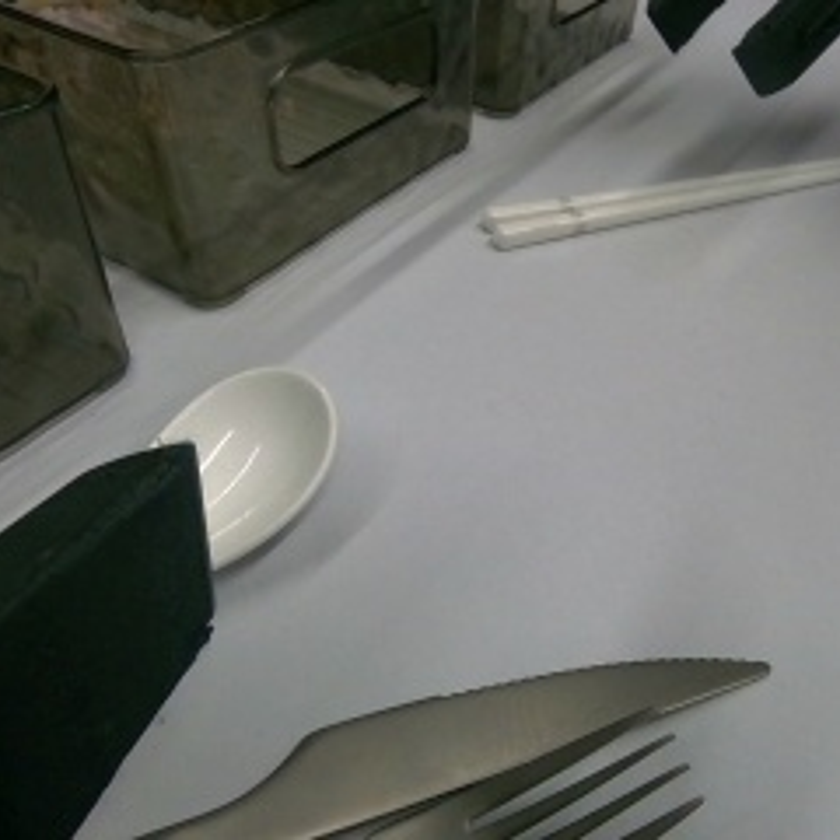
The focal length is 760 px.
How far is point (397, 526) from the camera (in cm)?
18.6
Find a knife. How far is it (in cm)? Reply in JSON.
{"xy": [390, 761], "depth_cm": 14.5}
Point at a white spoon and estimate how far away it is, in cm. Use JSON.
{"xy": [257, 425], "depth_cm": 18.8}
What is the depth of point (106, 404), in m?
0.205
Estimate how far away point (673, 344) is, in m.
0.244
